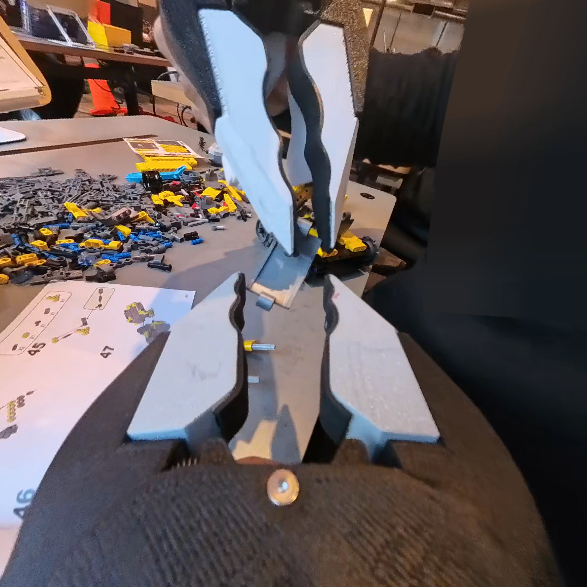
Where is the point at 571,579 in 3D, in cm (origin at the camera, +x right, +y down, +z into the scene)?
(10.8, 11.2, 10.4)

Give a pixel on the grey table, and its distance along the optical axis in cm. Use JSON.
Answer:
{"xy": [277, 413], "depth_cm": 18.8}

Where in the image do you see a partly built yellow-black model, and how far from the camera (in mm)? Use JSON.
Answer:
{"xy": [349, 246], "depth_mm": 329}

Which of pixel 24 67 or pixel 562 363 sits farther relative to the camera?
pixel 24 67

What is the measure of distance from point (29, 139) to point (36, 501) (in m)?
0.68

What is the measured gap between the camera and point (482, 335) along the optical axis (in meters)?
0.16

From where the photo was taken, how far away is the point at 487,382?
15.1 centimetres

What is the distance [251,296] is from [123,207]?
225 millimetres

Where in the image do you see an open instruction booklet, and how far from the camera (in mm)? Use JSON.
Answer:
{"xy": [54, 361], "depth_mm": 176}

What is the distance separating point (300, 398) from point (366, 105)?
29.1 centimetres

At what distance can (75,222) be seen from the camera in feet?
0.99

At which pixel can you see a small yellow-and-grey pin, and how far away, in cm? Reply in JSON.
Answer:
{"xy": [258, 346], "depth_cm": 21.4}

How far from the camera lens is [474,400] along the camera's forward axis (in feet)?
0.51

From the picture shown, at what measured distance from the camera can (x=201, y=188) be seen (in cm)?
45.8

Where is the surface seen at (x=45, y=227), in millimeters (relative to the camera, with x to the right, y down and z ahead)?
(-274, -72, 286)

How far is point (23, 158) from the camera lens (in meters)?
0.41

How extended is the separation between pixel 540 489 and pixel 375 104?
0.33m

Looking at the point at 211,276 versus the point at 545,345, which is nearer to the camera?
the point at 545,345

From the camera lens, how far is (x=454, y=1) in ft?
16.17

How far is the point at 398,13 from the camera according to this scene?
17.034ft

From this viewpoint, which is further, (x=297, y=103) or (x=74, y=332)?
(x=74, y=332)
